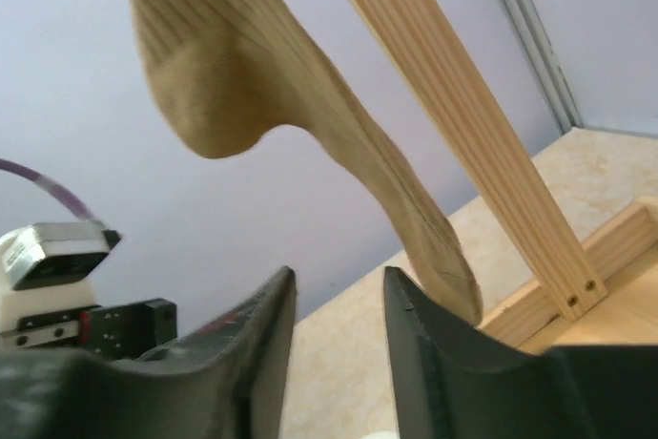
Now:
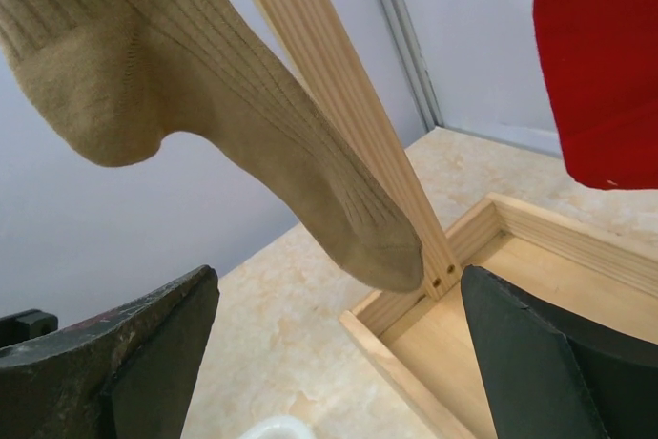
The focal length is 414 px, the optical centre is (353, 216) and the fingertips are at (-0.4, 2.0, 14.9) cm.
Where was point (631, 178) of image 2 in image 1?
out of view
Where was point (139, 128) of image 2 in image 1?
[232, 126]
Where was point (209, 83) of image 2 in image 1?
[293, 82]
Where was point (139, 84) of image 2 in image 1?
[229, 88]
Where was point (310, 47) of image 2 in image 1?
[413, 46]
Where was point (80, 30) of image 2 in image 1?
[186, 45]
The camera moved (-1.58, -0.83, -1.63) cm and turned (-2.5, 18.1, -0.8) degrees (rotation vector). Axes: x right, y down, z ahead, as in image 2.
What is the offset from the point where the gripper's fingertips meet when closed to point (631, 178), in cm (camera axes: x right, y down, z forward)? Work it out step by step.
In image 1: out of view, so can't triangulate
Estimated depth ≈ 21.7 cm
Right of the camera ≈ 14.8 cm
Down from the camera ≈ -2.0 cm
From the fingertips = (right, down, depth) − fingertips = (14.8, -2.0, 21.7) − (-0.4, 2.0, 14.9) = (15.2, -4.0, 6.8) cm
If I closed now, would that point be between the fingertips? no
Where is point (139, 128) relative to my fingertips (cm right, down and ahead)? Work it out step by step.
In image 1: (232, 126)
Lens distortion: small
Without the rotation = (232, 126) rotated by (2.5, -18.1, 0.8) degrees = (69, 87)
Shift in x = 69 − 139 = -70 px
Pixels from centre = 69 − 353 = -284 px
Depth = (focal length × move right − pixels from centre × move ahead) ÷ shift = (414 × (-1.58) − (-284) × (-1.63)) ÷ (-70) = (-654.12 − 462.92) ÷ (-70) = -1117.04 ÷ (-70) = 16.0 cm
Right of the camera = (x − centre x) × depth ÷ focal length = (139 − 353) × 16.0 ÷ 414 = -8.3 cm
Down from the camera = (y − centre y) × depth ÷ focal length = (128 − 216) × 16.0 ÷ 414 = -3.4 cm
From the fingertips = (right, down, depth) − fingertips = (-8.3, -3.4, 16.0) − (-0.4, 2.0, 14.9) = (-7.9, -5.4, 1.1) cm
If I closed now, would that point be between the fingertips? no
